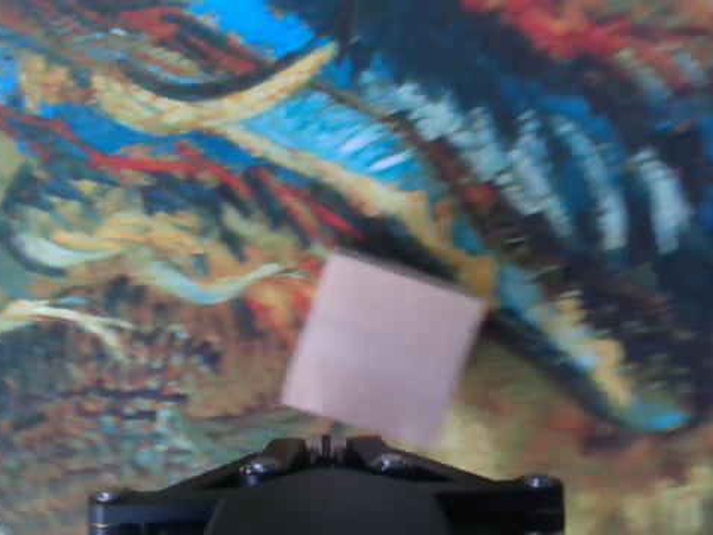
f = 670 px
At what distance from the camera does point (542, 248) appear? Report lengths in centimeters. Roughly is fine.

30 cm

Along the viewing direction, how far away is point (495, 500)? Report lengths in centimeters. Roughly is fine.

12 cm

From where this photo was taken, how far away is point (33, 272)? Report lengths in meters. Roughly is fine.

0.29 m

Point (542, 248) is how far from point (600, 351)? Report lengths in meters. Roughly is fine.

0.05 m

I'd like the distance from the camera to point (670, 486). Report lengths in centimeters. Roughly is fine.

31 cm

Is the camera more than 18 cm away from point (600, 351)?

yes

